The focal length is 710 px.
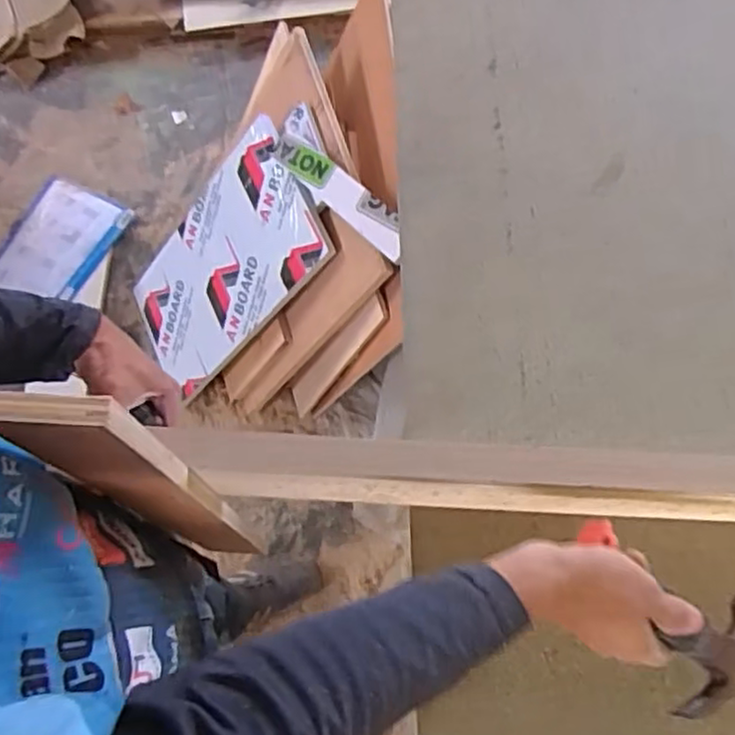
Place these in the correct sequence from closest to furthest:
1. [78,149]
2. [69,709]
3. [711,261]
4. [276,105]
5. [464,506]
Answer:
1. [69,709]
2. [464,506]
3. [711,261]
4. [276,105]
5. [78,149]

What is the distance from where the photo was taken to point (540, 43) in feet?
2.62

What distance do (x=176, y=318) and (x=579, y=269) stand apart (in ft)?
3.17

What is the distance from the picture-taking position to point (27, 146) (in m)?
1.71

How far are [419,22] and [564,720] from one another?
2.447 ft

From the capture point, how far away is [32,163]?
1686 millimetres

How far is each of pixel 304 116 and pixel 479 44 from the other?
49.5 centimetres

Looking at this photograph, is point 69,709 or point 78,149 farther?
point 78,149

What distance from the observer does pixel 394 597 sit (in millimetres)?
456

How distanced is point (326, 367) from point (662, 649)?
869 millimetres

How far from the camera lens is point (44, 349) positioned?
56.8cm

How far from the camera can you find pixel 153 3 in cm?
176.9

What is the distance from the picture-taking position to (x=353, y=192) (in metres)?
1.13

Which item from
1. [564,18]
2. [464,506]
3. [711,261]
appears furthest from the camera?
[564,18]

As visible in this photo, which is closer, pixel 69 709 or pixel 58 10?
pixel 69 709

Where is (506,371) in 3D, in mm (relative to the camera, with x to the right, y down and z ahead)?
(136, 4, 685)

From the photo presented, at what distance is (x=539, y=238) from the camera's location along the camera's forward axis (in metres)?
0.73

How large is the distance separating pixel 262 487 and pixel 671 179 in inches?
20.72

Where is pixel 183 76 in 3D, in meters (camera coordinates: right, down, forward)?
(-0.454, -0.718, 1.770)

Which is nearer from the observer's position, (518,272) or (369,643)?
(369,643)

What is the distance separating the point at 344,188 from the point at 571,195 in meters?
0.49

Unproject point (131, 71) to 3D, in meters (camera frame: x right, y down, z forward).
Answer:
(-0.574, -0.723, 1.753)

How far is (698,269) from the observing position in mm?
714
